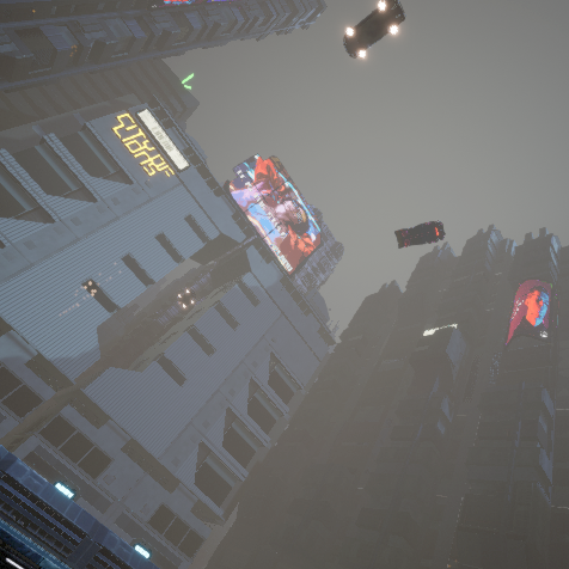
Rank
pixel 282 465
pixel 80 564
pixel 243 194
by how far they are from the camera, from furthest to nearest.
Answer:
pixel 243 194, pixel 282 465, pixel 80 564

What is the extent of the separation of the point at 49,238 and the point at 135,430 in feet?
80.2

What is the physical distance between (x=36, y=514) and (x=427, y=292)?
7266 cm

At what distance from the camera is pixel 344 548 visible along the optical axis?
3810 cm

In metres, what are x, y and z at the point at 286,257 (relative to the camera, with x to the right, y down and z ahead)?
(0.63, -4.61, 71.50)

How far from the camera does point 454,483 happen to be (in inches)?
1581

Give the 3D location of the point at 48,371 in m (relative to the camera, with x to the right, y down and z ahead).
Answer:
(-26.57, 10.13, 45.56)

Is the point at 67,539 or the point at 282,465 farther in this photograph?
the point at 282,465

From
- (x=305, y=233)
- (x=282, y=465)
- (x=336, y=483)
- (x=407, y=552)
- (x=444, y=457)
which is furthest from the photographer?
(x=305, y=233)

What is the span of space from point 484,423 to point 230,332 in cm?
3709

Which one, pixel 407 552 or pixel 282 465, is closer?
pixel 407 552

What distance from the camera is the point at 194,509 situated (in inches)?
1985

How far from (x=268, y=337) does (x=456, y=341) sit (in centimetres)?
2962

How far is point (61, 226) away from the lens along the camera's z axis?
1924 inches

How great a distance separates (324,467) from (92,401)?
30660mm

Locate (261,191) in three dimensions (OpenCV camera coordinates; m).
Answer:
(-3.86, -16.41, 72.26)

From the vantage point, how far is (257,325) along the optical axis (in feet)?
206

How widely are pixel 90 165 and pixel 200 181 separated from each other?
15.6 m

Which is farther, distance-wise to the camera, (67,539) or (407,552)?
(407,552)

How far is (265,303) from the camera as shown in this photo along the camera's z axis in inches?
2568

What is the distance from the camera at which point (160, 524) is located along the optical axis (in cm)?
4493

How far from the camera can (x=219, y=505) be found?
165 ft

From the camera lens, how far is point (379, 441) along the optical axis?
176 feet
